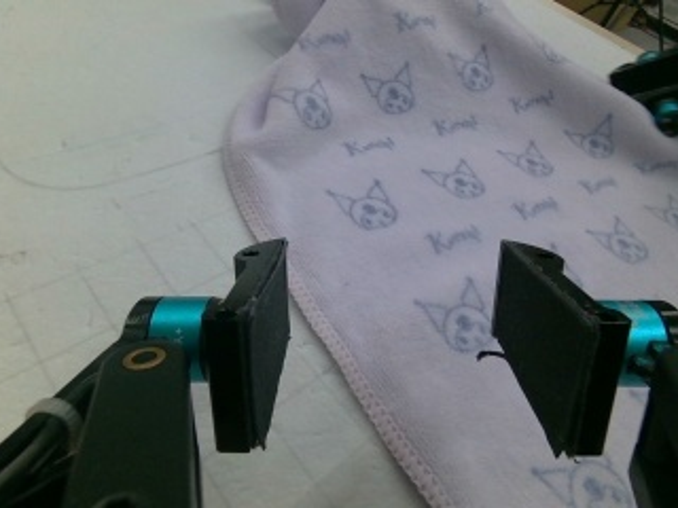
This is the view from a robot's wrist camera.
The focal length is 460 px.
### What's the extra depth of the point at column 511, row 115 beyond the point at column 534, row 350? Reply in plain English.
By about 17.1 cm.

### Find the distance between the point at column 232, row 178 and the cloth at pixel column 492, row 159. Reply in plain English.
Somewhere around 13.2 cm.

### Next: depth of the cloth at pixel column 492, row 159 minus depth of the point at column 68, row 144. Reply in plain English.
That's about 5.5 cm.

